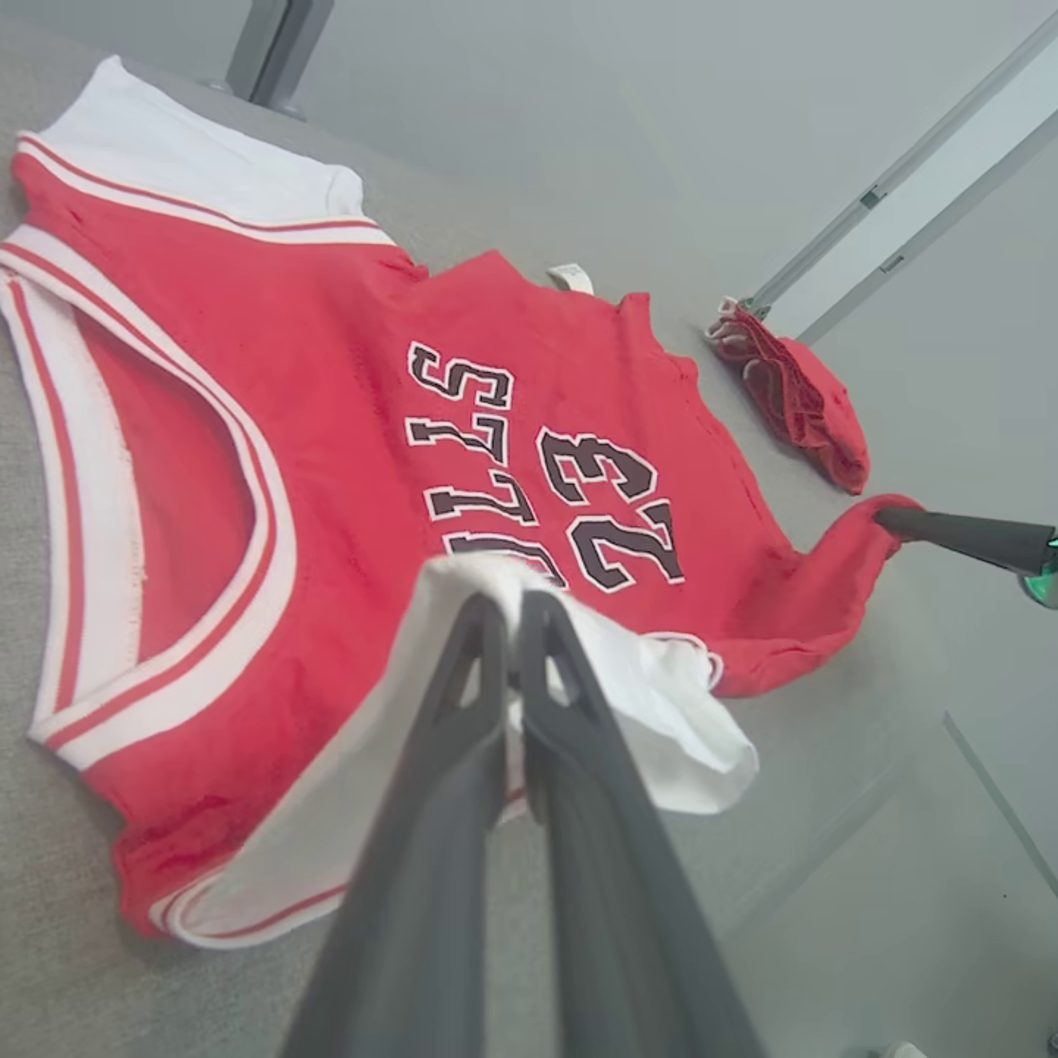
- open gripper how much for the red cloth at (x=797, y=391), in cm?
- Close to 6.0cm.
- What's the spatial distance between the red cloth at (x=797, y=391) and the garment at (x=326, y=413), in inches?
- Around 16.5in, point to point.
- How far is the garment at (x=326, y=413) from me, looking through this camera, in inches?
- Estimated at 10.7in.
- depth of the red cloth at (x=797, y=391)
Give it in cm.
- Somewhere near 56.9cm.
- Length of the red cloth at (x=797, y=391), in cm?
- That's around 18.5cm.
